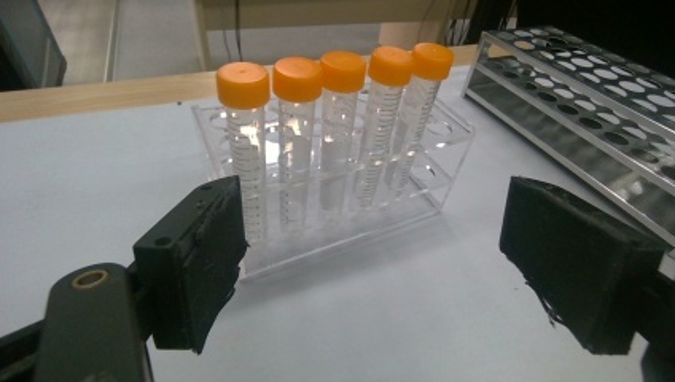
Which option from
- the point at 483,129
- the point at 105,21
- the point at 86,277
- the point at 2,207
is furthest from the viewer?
the point at 105,21

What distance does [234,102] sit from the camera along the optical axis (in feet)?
0.44

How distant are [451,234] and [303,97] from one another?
0.16m

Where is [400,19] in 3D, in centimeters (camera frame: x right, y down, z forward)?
(29.5, -80.3, 161.4)

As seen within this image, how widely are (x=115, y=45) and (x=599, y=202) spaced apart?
245.3cm

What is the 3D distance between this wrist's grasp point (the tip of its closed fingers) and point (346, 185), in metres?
0.09

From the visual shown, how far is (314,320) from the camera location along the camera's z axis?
0.19m

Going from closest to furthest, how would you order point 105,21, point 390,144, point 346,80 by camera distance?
point 346,80
point 390,144
point 105,21

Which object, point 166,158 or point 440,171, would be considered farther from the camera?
point 166,158

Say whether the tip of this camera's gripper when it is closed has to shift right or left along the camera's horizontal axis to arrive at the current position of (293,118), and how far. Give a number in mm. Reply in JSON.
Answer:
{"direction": "left", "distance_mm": 29}

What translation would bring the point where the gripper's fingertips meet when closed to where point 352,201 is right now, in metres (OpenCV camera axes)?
(-0.001, 0.004, 0.097)

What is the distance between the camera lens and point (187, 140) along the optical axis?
29.5 centimetres

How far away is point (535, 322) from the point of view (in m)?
0.20

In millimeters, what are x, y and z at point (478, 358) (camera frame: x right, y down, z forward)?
(75, 89, 183)

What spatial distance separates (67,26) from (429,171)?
277.0cm

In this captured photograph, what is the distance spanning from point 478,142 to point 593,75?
0.10m

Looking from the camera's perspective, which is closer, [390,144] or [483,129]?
[390,144]

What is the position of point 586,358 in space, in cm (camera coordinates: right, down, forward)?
(13.7, 9.2, 18.8)

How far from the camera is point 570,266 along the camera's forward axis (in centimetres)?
7.4

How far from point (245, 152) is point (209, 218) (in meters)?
0.08

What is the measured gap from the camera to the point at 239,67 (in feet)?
0.46

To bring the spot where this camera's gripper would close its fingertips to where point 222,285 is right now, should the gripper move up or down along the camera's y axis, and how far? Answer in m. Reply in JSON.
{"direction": "down", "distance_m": 0.020}

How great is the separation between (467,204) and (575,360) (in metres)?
0.12

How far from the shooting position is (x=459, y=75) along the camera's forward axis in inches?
17.18

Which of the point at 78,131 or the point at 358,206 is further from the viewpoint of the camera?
the point at 78,131

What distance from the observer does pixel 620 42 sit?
100.8cm

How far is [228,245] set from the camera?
3.23 inches
